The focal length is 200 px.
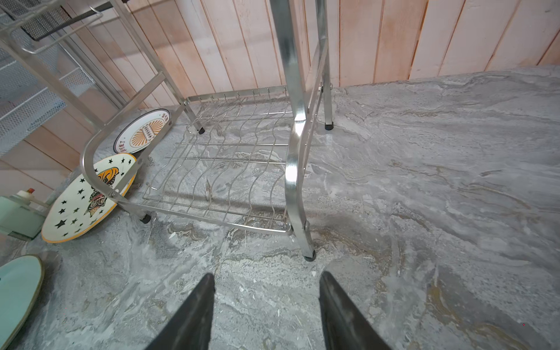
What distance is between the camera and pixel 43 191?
58.2 cm

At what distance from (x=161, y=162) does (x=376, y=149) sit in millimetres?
458

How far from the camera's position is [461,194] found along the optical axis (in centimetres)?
24.5

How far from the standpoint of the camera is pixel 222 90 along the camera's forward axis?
581mm

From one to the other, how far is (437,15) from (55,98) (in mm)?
866

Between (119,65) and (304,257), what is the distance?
2.518 ft

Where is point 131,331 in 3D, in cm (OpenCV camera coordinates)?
(-18.0, 20.1, 26.1)

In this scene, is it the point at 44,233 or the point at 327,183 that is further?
the point at 44,233

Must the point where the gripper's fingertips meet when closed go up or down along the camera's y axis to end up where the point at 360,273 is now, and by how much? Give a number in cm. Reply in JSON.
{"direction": "down", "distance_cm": 6.0}

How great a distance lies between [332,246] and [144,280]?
28.4 centimetres

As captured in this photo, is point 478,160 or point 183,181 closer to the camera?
point 478,160

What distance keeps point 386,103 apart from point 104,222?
1.990 ft

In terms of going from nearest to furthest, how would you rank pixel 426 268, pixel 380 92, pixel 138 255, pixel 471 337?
pixel 471 337 < pixel 426 268 < pixel 138 255 < pixel 380 92

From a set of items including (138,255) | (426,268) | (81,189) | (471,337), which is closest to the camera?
(471,337)

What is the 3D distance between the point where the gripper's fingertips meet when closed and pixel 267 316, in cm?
17.2

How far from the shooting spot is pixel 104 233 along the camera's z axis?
386 millimetres

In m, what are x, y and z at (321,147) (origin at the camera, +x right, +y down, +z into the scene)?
(0.101, -0.041, 0.354)

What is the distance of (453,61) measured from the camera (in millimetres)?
374

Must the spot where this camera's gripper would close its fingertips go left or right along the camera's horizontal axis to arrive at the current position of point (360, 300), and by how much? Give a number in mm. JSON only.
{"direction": "right", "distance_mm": 104}

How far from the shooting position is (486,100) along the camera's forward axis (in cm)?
31.3

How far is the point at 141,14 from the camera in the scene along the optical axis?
0.489 meters

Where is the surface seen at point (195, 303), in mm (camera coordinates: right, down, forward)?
(-25, 44, 69)

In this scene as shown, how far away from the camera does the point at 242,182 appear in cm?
36.1

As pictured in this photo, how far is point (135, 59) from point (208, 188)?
1.642 feet

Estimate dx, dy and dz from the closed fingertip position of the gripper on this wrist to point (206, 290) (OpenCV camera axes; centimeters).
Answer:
(-2.2, -0.6, -1.6)

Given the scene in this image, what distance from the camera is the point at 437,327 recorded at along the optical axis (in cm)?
18.4
